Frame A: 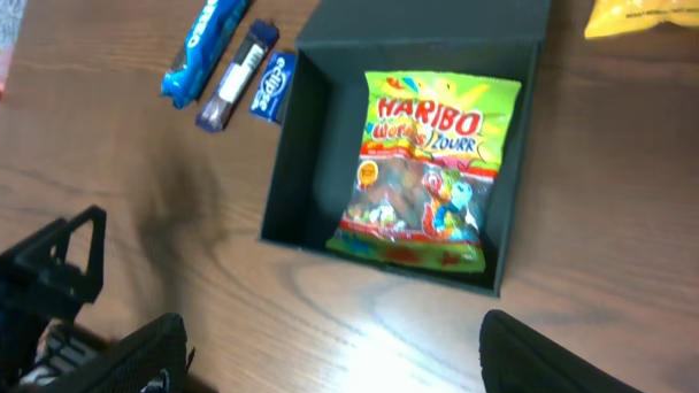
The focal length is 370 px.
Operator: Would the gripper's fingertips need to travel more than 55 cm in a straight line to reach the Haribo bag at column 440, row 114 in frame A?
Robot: nope
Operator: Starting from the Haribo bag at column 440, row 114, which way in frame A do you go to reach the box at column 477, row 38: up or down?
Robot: up
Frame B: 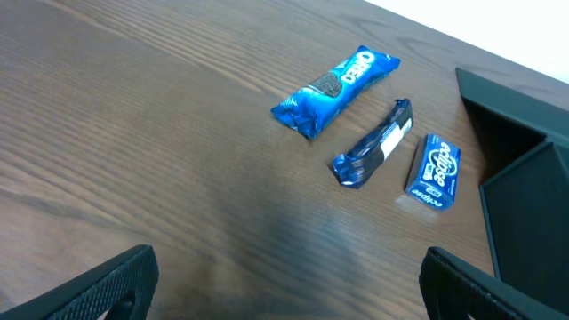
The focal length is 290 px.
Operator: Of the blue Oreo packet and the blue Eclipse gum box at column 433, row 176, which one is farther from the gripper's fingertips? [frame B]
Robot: the blue Eclipse gum box
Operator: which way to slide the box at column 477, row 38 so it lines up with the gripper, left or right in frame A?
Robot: left
